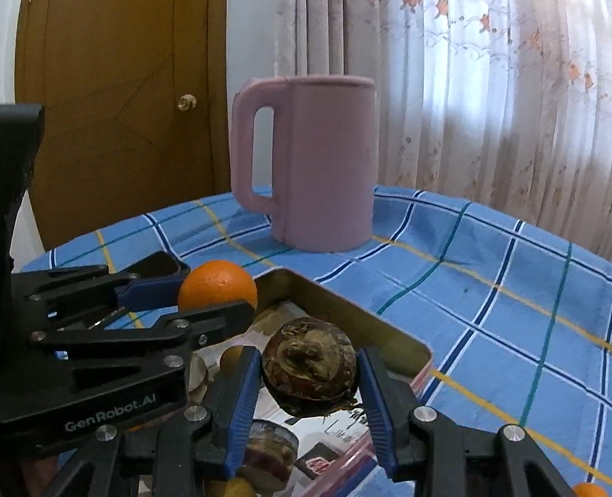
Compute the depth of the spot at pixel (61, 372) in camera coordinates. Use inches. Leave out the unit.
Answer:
2.6
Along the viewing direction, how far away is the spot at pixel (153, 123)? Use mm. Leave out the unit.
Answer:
857
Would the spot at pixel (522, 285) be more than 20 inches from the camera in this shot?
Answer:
No.
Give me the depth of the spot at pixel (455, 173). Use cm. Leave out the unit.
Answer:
108.6
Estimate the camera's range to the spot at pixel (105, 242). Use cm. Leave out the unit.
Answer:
34.6
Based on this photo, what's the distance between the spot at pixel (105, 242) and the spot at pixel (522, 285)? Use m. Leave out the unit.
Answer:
0.517
